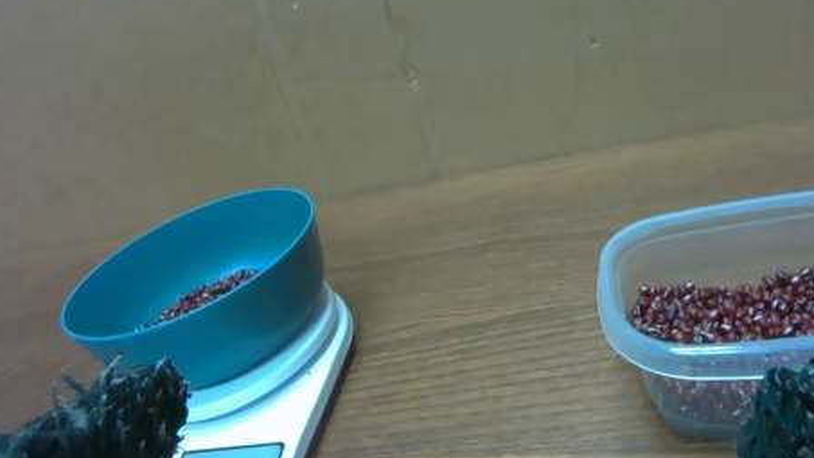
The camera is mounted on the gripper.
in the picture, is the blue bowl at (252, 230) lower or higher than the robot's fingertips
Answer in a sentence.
The blue bowl at (252, 230) is higher in the picture.
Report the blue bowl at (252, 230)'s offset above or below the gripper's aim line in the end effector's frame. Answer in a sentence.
The gripper should go 6.2 in down.
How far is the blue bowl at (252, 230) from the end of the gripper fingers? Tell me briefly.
Distance from the fingertips to the blue bowl: 16.2 in.
